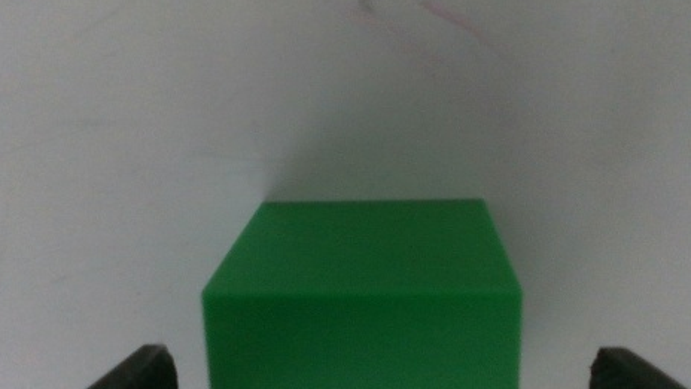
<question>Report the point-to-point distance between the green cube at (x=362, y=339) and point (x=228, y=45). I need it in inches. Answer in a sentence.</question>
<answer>The 3D distance between the green cube at (x=362, y=339) and point (x=228, y=45) comes to 3.1 inches.</answer>
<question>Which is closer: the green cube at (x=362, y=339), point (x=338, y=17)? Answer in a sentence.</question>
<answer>Of the green cube at (x=362, y=339) and point (x=338, y=17), the shallower in depth is the green cube at (x=362, y=339).</answer>
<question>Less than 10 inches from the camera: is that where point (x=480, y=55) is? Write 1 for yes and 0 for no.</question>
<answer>1</answer>
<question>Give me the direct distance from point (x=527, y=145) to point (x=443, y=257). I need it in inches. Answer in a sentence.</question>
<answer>From point (x=527, y=145) to point (x=443, y=257) it is 1.7 inches.</answer>
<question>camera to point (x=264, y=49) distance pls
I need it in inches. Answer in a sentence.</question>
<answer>From the viewpoint of this photo, point (x=264, y=49) is 6.2 inches away.</answer>
